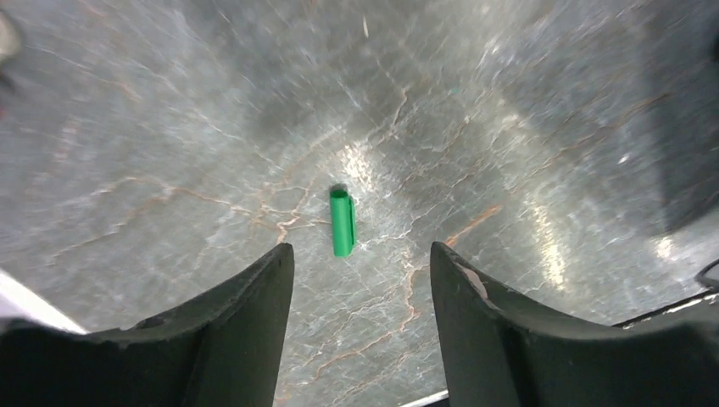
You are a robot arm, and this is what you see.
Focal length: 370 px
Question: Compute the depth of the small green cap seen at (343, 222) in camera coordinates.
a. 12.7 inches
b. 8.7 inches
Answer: b.

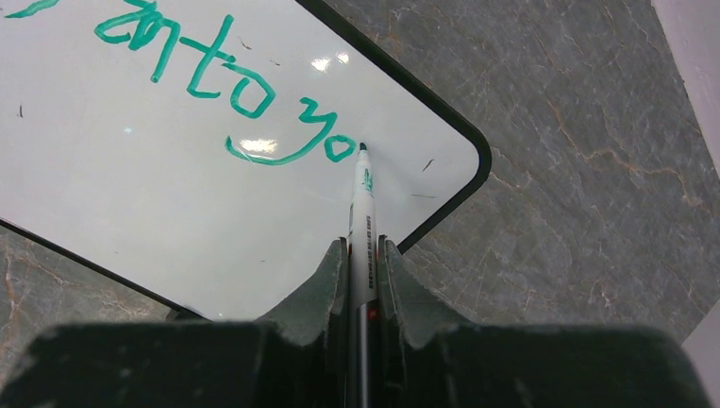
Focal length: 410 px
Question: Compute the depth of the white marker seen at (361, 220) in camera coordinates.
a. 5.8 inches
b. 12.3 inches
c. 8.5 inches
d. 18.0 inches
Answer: a.

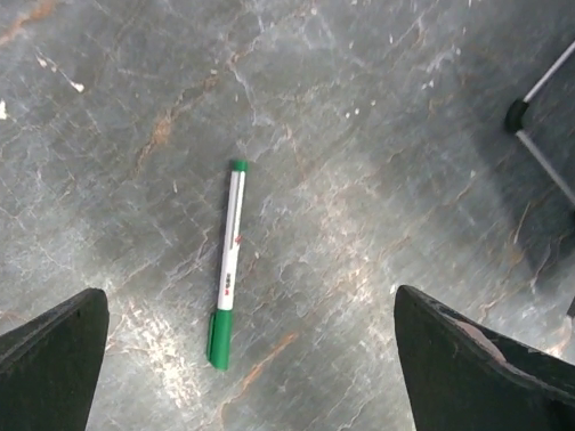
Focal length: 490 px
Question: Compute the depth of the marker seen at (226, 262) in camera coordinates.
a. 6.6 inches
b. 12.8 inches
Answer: b.

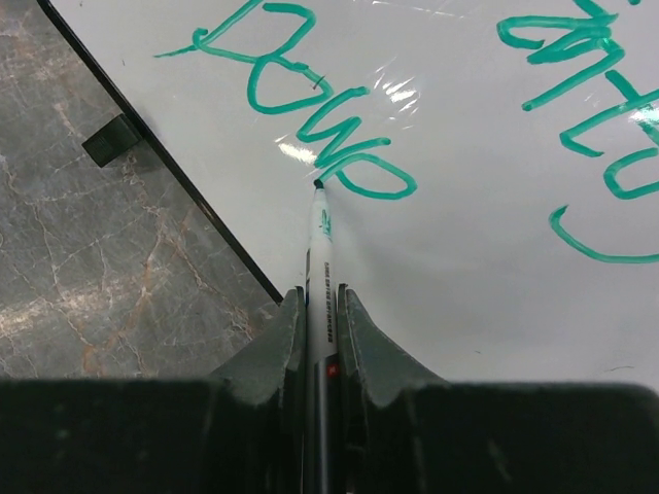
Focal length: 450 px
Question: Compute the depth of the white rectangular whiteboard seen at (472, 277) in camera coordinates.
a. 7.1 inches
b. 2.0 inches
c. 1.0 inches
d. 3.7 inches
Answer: a.

